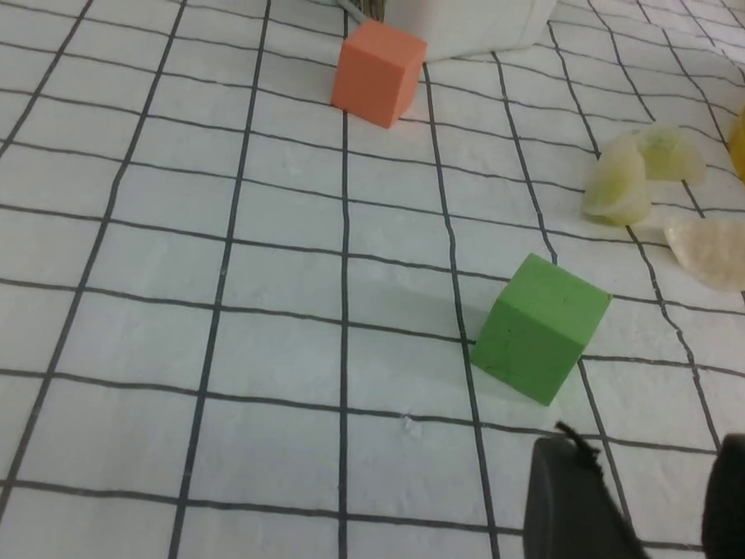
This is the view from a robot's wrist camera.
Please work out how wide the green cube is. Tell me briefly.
3.5 cm, roughly.
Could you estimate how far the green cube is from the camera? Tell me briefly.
Approximately 26.1 cm.
